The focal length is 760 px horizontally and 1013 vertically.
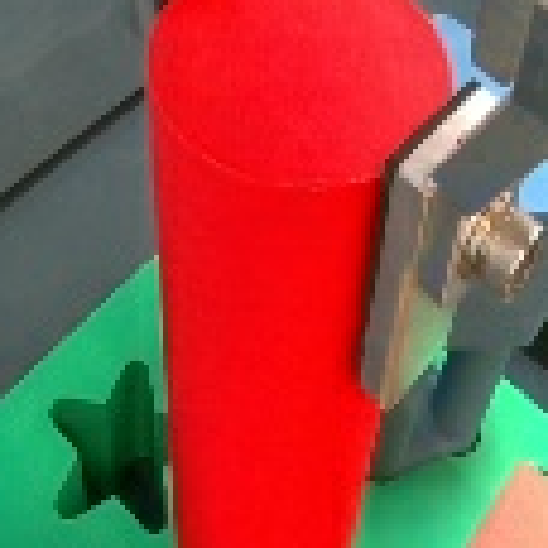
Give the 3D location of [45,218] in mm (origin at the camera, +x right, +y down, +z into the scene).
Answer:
(-118, -21, 389)

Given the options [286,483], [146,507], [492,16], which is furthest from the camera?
[146,507]

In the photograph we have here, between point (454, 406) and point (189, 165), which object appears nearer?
point (189, 165)

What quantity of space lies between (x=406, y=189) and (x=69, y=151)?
0.337m

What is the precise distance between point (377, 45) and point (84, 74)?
1.024 feet

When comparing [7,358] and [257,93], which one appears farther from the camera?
[7,358]

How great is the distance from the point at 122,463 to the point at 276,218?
0.688 ft

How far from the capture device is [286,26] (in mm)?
134

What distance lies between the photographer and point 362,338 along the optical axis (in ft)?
0.448

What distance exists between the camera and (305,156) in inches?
4.57

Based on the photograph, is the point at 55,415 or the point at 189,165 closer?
the point at 189,165

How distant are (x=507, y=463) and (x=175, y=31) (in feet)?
0.638

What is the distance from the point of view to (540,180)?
0.650 ft

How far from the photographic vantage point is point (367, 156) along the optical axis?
0.117 meters

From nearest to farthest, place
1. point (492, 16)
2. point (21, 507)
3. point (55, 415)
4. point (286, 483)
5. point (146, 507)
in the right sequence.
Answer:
point (492, 16), point (286, 483), point (21, 507), point (55, 415), point (146, 507)

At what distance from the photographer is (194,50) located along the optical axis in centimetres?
12.9

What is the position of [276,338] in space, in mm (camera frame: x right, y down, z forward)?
(0, 9, 129)

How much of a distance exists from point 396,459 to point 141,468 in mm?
116

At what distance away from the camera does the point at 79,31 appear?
0.416 m

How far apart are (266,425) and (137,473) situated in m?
0.184

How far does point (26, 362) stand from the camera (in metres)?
0.339

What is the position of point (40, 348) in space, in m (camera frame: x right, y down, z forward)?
(-0.108, 0.026, 0.344)

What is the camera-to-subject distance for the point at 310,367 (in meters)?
0.134
